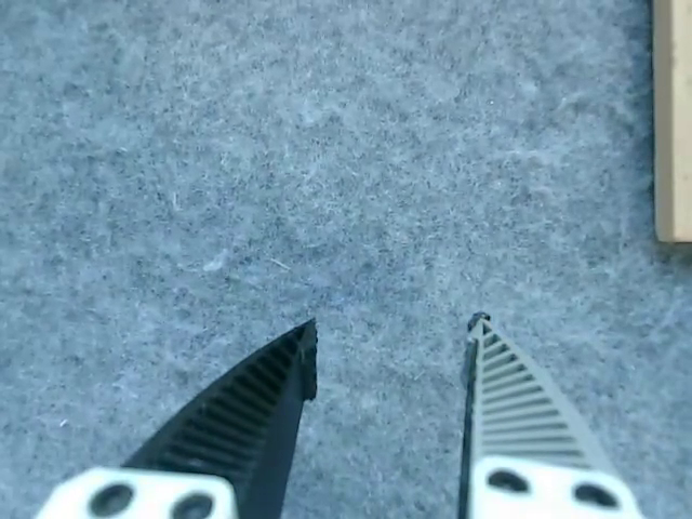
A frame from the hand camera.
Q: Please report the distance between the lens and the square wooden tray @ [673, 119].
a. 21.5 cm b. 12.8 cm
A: b.
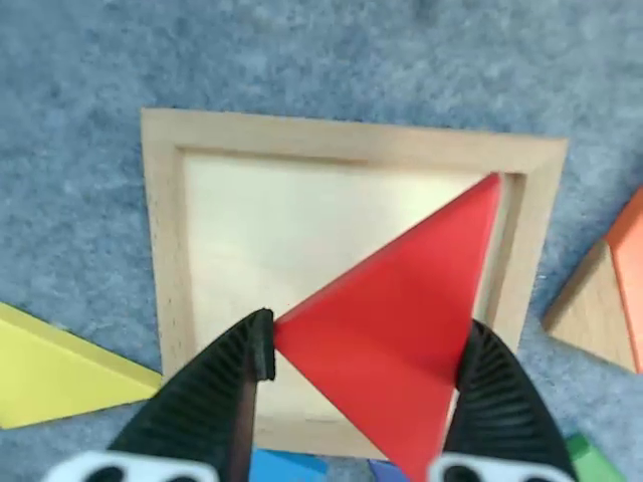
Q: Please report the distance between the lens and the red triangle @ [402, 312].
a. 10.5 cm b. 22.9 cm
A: a.
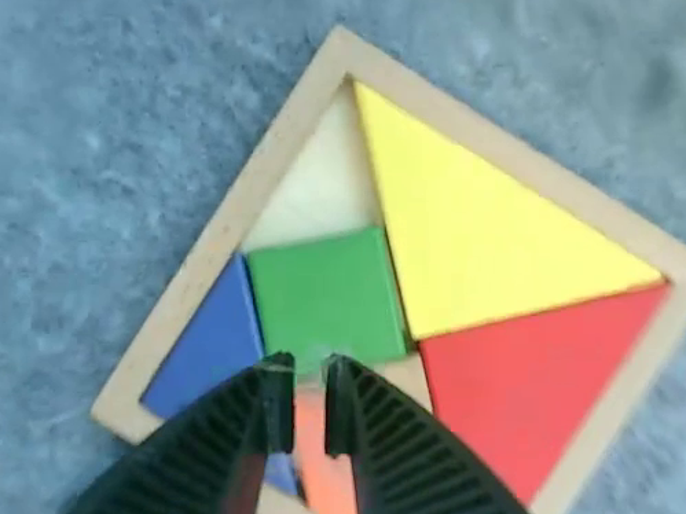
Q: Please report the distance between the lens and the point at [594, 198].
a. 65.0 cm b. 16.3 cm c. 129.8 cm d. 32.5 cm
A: b.
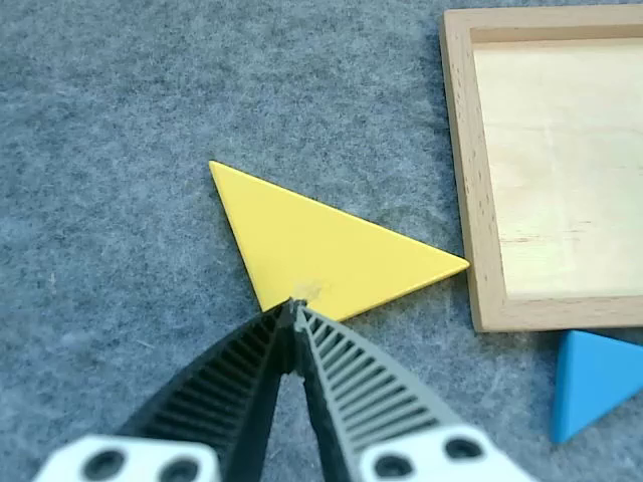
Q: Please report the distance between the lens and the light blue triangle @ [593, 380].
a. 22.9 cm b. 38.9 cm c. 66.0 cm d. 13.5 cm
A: d.
